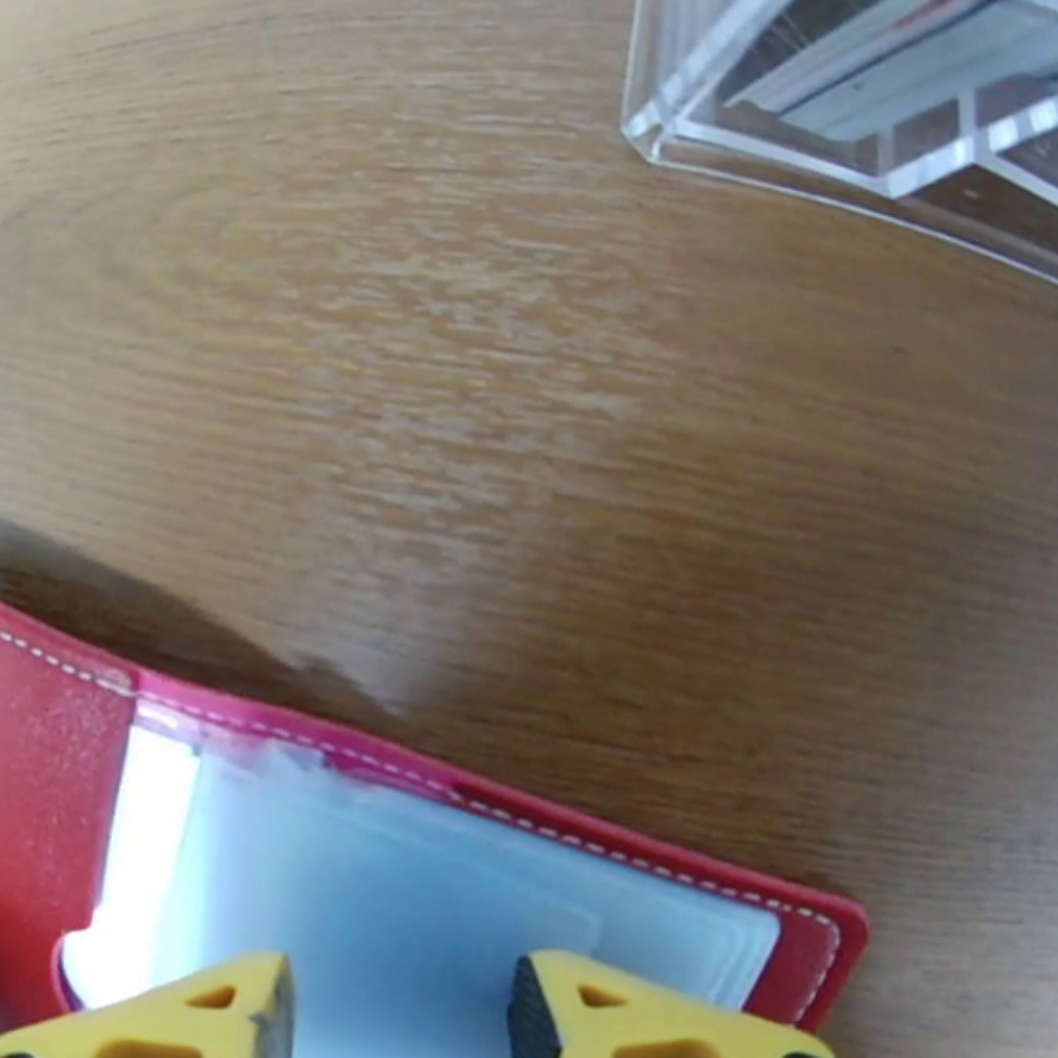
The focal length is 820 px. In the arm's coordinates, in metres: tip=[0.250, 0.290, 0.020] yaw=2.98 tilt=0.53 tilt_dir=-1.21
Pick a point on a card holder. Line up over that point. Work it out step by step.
Card holder: pixel (4, 720)
Going straight down, the gripper lands at: (452, 960)
Error right in the picture: about -0.066 m
Error up in the picture: about 0.026 m
Picture right, in the arm's axes = (cos(yaw), sin(yaw)) = (cos(2.98), sin(2.98)) = (-0.987, 0.161)
Picture up, in the arm's axes = (-sin(yaw), cos(yaw)) = (-0.161, -0.987)
Move = error right * picture right + error up * picture up = -0.066 * (-0.987, 0.161) + 0.026 * (-0.161, -0.987) = (0.061, -0.036) m
New position = tip + move = (0.250, 0.290) + (0.061, -0.036) = (0.311, 0.254) m
Length of the move = sqrt(0.061^2 + (-0.036)^2) = 0.071 m
Lined up to begin with (within 0.02 m)? 0.071 >= 0.02, so no
